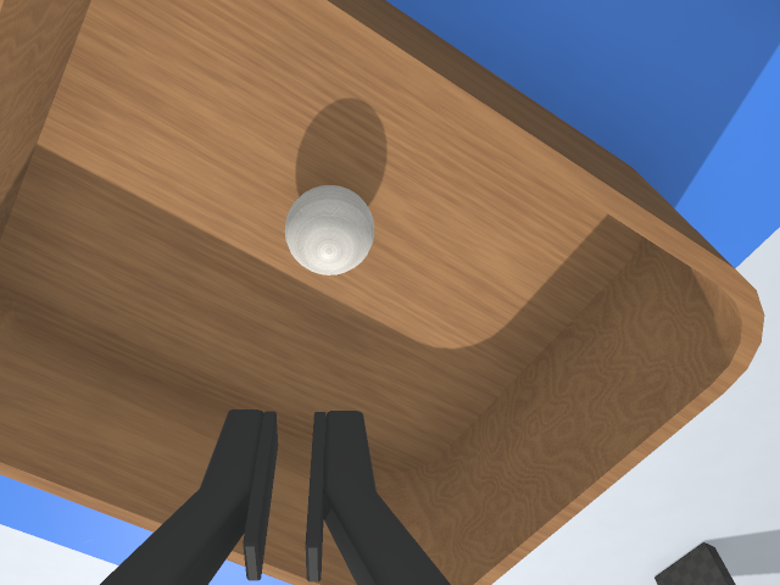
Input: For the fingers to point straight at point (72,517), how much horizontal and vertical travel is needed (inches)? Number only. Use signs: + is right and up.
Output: [-5.8, -8.5]
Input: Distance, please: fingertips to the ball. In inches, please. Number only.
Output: 4.6
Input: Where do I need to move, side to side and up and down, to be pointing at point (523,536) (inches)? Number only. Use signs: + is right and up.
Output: [3.3, -5.0]
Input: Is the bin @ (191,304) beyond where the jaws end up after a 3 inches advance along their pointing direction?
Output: yes
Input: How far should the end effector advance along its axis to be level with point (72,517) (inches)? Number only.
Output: 6.1
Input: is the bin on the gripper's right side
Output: no
